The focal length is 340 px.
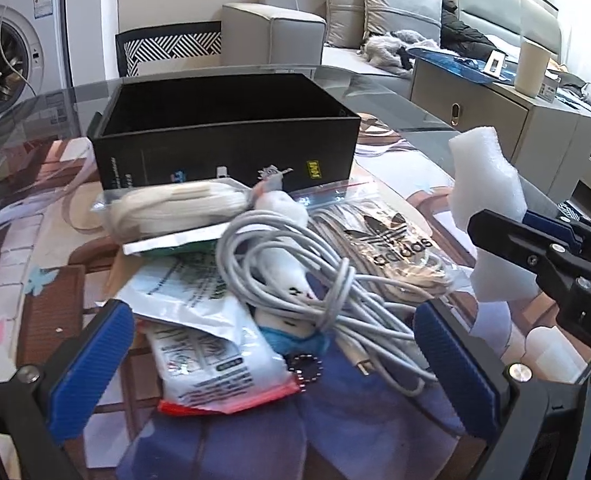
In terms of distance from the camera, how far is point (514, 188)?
13.9cm

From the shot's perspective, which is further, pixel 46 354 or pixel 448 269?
pixel 448 269

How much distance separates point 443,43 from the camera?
54.88 inches

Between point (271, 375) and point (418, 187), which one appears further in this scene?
point (418, 187)

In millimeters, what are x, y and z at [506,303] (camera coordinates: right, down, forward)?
(148, 48, 198)

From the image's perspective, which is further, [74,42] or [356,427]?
[74,42]

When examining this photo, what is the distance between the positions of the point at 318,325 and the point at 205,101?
222 millimetres

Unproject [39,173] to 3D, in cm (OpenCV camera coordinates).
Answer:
(-25.2, -5.9, 25.4)

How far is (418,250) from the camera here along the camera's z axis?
193mm

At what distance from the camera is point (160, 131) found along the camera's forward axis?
16.9cm

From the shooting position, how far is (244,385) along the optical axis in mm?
130

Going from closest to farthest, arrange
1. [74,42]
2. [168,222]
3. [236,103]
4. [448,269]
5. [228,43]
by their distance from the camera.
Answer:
[168,222] < [448,269] < [236,103] < [74,42] < [228,43]

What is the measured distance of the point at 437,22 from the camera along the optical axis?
4.118 feet

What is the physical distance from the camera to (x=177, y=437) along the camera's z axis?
0.123 m

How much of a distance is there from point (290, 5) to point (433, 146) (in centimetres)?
136.4

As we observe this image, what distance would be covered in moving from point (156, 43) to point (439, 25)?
4.563ft

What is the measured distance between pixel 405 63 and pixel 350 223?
1150 mm

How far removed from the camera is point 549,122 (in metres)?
0.619

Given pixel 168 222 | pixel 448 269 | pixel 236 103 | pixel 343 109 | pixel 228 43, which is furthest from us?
pixel 228 43

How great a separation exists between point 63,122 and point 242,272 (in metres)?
0.391

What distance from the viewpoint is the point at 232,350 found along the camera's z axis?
0.135m

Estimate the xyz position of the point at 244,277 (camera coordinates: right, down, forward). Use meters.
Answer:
(-0.023, 0.017, 0.150)

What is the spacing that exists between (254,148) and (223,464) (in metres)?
0.174
